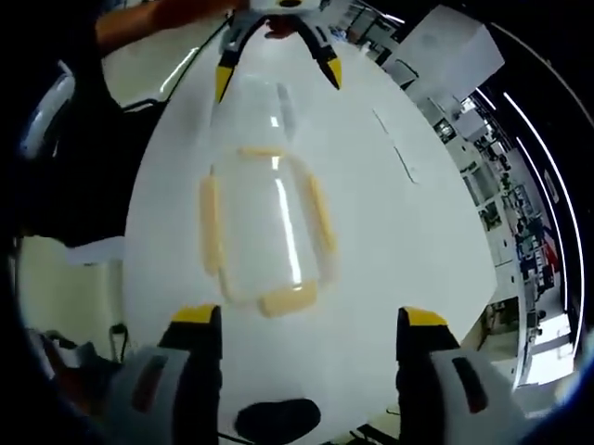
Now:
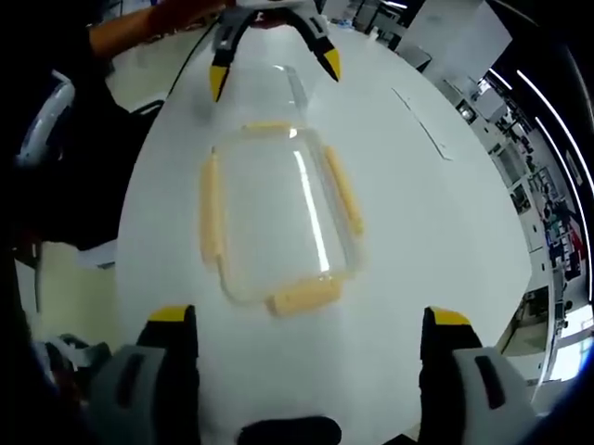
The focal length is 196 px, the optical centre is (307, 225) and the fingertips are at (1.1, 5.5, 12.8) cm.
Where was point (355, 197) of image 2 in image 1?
[329, 220]
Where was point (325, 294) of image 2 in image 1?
[305, 298]
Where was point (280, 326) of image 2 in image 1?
[269, 324]
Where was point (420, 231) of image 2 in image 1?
[385, 248]
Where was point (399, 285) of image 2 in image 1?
[365, 293]
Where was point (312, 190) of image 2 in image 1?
[291, 214]
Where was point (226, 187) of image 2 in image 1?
[224, 207]
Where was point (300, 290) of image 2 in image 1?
[285, 294]
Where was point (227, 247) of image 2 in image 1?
[226, 257]
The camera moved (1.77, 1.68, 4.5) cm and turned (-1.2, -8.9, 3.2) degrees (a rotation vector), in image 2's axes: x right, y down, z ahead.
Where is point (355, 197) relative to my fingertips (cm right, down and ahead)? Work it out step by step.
In image 1: (329, 220)
Lens distortion: small
With the camera's turn undone = (329, 220) rotated by (1.2, 8.9, -3.2) degrees = (360, 214)
Parallax in y = 214 − 197 = 17 px
Pixels from centre = 214 − 225 = -11 px
Depth = (focal length × move down − pixels from centre × move ahead) ÷ parallax = (196 × 1.68 − (-11) × 4.5) ÷ 17 = (329.28 − (-49.5)) ÷ 17 = 378.78 ÷ 17 = 22.3 cm
Right of the camera ≈ 5.7 cm
Down from the camera ≈ -3.2 cm
From the fingertips = (right, down, depth) − fingertips = (5.7, -3.2, 22.3) − (1.1, 5.5, 12.8) = (4.6, -8.7, 9.5) cm
Between the fingers? no
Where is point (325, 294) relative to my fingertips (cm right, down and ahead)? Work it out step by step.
In image 1: (305, 298)
Lens distortion: too large to triangulate
Depth ≈ 17.5 cm
Right of the camera ≈ 1.7 cm
Down from the camera ≈ 6.5 cm
From the fingertips = (right, down, depth) − fingertips = (1.7, 6.5, 17.5) − (1.1, 5.5, 12.8) = (0.6, 1.0, 4.7) cm
Between the fingers? no
